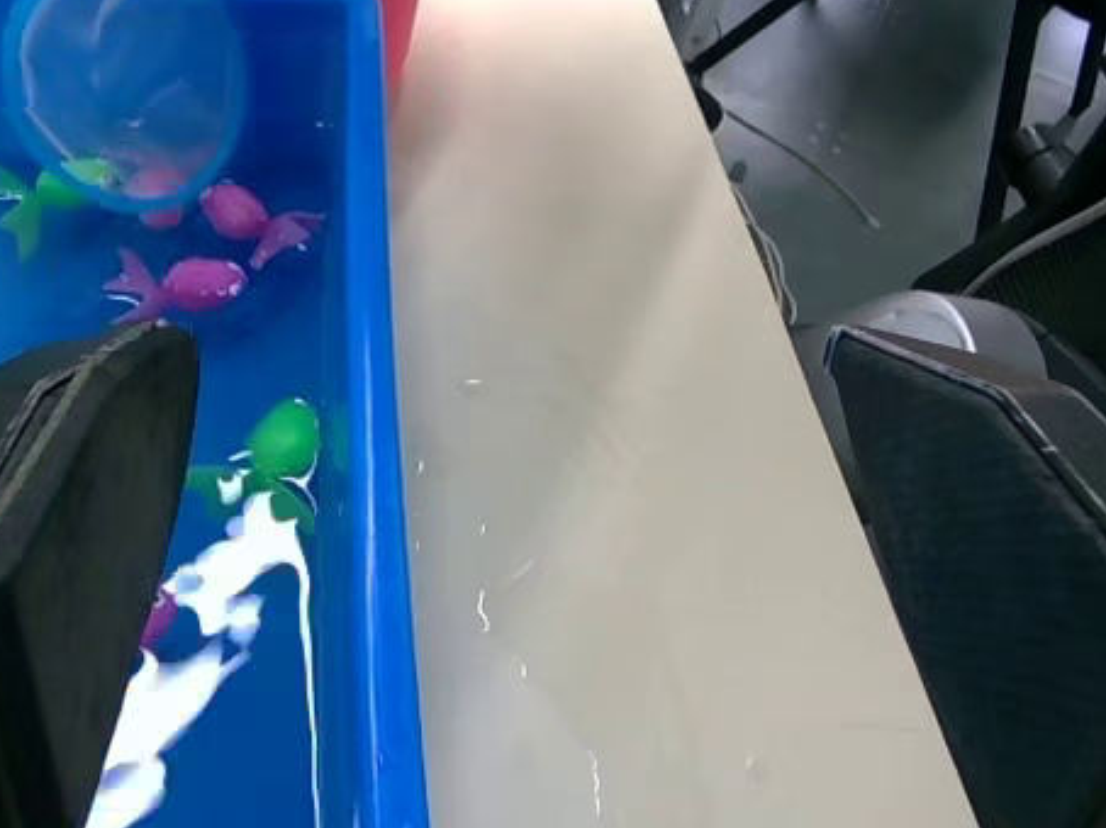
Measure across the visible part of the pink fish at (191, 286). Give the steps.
True size ≈ 3.8 cm
Edge pixels: (105, 286), (242, 286)
Size in pixels = 242 - 105 = 137 px
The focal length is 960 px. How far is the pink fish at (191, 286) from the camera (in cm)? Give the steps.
Distance = focal length × true size / size in pixels = 960 × 3.8 / 137 = 26.6 cm
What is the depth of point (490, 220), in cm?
34.0
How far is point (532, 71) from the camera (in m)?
0.407
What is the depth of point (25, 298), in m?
0.265
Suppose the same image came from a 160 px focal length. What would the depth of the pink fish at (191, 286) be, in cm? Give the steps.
Distance = focal length × true size / size in pixels = 160 × 3.8 / 137 = 4.4 cm
